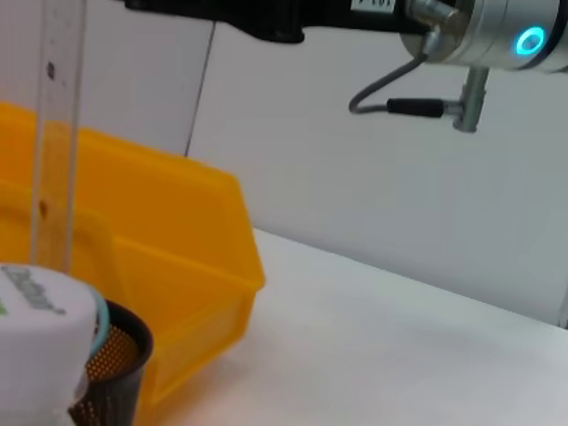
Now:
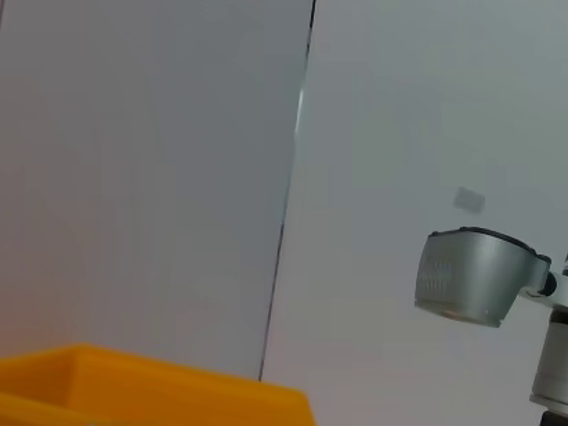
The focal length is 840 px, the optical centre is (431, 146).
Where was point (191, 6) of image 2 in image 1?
out of view
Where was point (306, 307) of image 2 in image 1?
[239, 89]
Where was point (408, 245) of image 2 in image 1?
[354, 37]
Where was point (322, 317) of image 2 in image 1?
[256, 101]
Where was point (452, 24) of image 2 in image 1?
out of view
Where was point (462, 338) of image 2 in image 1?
[400, 138]
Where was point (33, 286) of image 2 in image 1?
out of view
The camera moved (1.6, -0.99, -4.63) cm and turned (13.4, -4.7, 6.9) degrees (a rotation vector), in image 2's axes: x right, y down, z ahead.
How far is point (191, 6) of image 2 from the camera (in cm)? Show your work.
In image 1: out of view, so can't triangulate
Depth by eye ≈ 70.3 cm
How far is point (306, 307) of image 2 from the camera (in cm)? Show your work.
In image 1: (239, 89)
Lens distortion: small
Corrected for the turn = (239, 89) rotated by (-13.4, 4.7, -6.9) degrees = (315, 305)
Shift in x = 315 - 306 = 9 px, too small to triangulate
Depth by eye ≈ 88.2 cm
